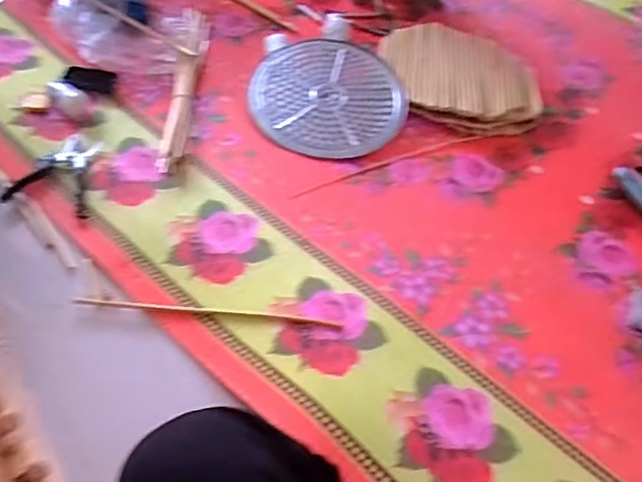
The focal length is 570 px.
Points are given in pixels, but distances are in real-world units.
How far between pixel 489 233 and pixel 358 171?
0.265 metres

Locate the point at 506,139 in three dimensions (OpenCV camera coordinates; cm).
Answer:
(37.1, -20.4, 116.9)

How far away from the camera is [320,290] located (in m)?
0.898

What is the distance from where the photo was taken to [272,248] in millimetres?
950

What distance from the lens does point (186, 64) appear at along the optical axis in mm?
1178

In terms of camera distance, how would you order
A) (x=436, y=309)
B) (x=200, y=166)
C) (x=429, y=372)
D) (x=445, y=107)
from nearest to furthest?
(x=429, y=372)
(x=436, y=309)
(x=200, y=166)
(x=445, y=107)

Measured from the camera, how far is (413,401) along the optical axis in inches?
31.46

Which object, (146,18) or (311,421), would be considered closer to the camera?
(311,421)

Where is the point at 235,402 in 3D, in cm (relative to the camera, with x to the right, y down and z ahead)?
(-11.7, 22.0, 77.9)

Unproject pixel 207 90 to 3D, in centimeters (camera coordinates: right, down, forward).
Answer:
(-23.8, -31.5, 119.6)

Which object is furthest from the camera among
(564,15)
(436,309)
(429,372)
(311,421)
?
(564,15)

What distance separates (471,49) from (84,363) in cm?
102.2

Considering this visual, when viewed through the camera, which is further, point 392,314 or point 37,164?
point 37,164

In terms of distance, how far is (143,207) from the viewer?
97.0 centimetres

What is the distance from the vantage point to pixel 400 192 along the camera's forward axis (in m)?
1.064

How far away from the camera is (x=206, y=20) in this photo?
1.317m

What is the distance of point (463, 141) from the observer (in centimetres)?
116.4

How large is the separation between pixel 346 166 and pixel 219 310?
1.320 ft

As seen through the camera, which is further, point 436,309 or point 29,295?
point 436,309

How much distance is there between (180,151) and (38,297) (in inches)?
13.66

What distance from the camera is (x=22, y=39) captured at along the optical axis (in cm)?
119.8

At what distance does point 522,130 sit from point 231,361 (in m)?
0.763

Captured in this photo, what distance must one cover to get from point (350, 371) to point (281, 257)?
229mm
